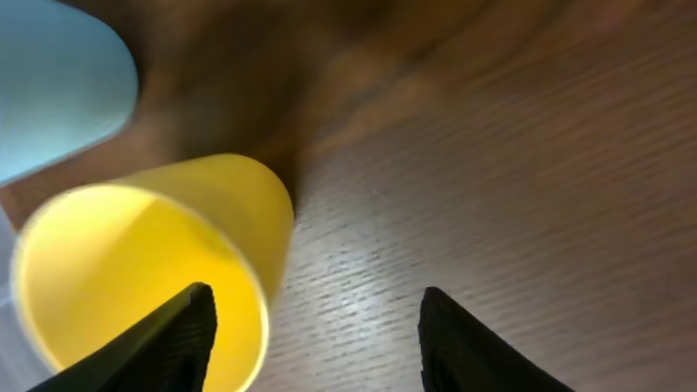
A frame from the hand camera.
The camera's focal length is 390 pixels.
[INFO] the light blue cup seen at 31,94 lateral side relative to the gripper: left
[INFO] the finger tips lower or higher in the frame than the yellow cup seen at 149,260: lower
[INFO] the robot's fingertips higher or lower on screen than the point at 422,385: higher
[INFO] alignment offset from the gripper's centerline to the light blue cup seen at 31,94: left by 81mm, up by 47mm
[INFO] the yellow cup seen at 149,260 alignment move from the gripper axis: left by 64mm, down by 22mm
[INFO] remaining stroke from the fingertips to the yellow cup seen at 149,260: 51mm
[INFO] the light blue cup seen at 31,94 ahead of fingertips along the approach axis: 37mm
